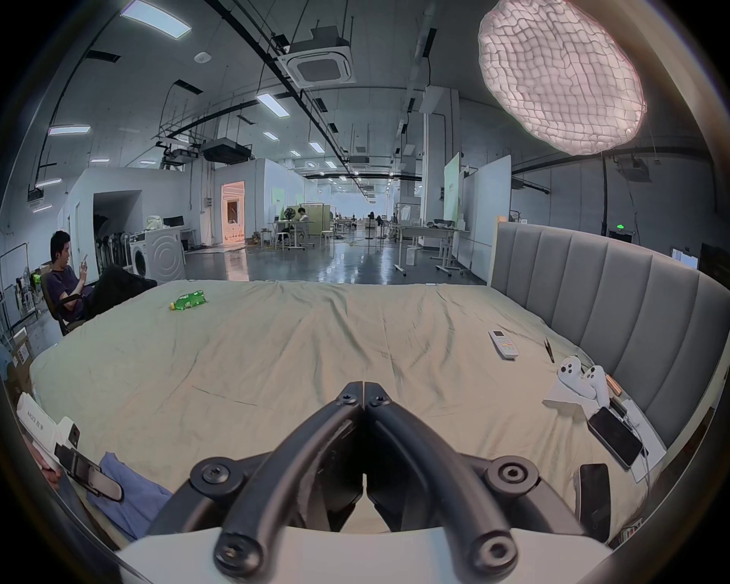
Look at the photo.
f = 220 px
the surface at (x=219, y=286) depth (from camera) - 0.95 m
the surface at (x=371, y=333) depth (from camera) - 0.60 m
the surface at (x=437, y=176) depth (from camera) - 5.05 m
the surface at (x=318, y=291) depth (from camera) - 0.91 m
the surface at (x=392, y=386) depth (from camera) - 0.40 m
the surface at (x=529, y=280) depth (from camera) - 0.71 m
